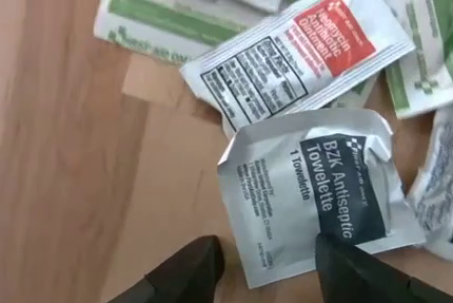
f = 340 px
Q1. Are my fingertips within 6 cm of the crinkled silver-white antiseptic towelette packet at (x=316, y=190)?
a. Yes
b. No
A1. a

